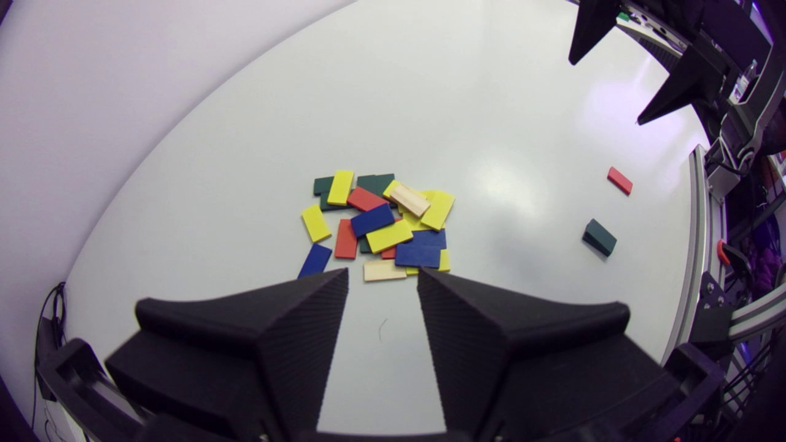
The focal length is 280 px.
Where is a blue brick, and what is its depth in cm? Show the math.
Pixel: (372, 220)
Edge pixels: (352, 228), (391, 212)
Size in the image = sqrt((391 - 352)^2 + (228 - 212)^2) = 42 px
True size ≈ 4.2 cm
Depth = focal length * true size / size in the image = 280 * 4.2 / 42 = 28.0 cm
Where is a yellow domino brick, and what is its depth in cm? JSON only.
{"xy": [317, 228], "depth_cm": 29.1}
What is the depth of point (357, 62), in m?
0.445
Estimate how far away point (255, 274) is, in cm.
27.7
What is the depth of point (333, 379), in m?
0.217
